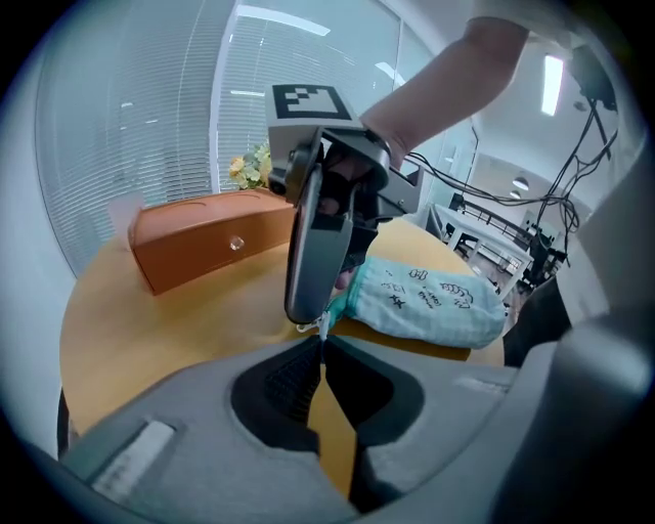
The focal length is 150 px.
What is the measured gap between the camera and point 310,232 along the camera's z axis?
88 millimetres

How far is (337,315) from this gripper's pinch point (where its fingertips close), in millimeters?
34

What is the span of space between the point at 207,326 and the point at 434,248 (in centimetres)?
53.5

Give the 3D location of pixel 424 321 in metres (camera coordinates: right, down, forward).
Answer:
(0.098, 0.060, 0.132)

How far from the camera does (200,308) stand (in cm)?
13.3

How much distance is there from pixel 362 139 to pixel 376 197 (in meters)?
0.050

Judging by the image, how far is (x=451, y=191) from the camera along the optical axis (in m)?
2.169

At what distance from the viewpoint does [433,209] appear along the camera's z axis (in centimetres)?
93.3

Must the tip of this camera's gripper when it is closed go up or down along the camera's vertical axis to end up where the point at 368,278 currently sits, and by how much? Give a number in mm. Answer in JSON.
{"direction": "up", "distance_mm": 30}

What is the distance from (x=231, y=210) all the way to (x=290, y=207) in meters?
0.094

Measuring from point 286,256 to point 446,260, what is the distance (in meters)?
0.395

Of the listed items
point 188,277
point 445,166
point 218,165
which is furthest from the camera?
point 445,166

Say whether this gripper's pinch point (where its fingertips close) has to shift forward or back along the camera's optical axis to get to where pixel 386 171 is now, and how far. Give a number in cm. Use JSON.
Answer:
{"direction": "back", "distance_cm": 2.5}

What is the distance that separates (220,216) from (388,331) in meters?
0.235

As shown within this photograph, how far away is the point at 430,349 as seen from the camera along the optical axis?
0.131m

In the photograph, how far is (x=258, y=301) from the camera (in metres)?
0.158

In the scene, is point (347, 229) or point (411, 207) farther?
point (411, 207)

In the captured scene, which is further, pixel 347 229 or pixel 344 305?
pixel 344 305

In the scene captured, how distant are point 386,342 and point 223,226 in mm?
230

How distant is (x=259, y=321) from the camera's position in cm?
13.8

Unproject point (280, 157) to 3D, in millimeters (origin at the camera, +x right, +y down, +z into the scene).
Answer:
(-32, -75, 97)

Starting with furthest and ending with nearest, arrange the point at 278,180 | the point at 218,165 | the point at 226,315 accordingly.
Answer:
the point at 218,165
the point at 226,315
the point at 278,180

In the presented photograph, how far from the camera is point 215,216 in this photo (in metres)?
0.173

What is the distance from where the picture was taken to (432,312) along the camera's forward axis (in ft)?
0.454

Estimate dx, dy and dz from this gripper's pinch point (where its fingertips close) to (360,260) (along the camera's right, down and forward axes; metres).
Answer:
(0.029, -0.054, 0.047)

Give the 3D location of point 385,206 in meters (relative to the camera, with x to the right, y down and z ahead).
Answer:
(0.051, -0.047, 0.123)

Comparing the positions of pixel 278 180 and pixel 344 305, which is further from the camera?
pixel 344 305
